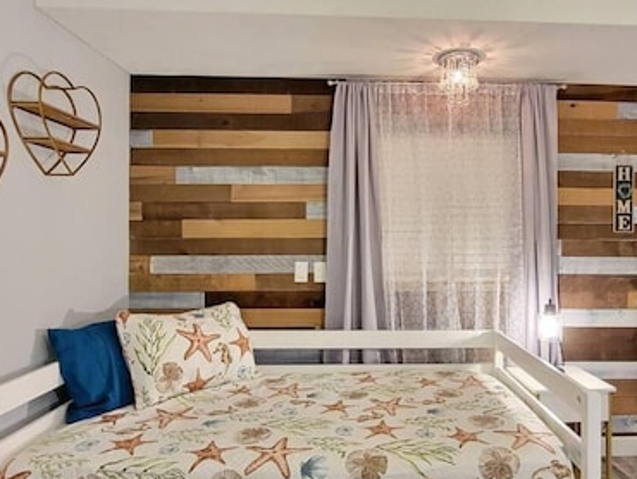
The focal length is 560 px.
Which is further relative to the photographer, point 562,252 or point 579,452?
point 562,252

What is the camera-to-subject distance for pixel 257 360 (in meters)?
3.14

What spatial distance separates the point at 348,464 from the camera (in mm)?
1848

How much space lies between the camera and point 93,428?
2141 millimetres

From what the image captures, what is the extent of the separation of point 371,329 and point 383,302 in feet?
0.58

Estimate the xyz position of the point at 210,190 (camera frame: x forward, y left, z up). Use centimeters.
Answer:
(320, 59, 28)

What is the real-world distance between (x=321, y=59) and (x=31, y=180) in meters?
1.37

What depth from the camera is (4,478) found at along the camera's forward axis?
6.19 ft

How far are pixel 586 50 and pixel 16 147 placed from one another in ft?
7.90

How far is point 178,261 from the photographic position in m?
3.22

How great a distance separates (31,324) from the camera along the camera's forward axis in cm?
227

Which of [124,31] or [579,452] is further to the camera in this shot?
[124,31]

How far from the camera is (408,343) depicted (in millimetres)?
2923

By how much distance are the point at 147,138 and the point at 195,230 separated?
0.57m

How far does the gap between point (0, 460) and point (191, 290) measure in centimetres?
137

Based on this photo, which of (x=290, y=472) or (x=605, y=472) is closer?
(x=290, y=472)

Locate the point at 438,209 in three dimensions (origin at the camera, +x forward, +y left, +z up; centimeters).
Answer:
(308, -67, 17)

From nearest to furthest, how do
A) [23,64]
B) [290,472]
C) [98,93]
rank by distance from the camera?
1. [290,472]
2. [23,64]
3. [98,93]

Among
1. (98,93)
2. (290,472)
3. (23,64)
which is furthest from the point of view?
(98,93)

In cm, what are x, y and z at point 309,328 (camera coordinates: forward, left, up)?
(317, 4, -49)

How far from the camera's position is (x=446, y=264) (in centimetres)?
307

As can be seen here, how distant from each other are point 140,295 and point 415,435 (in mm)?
1863

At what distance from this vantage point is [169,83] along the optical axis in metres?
3.19
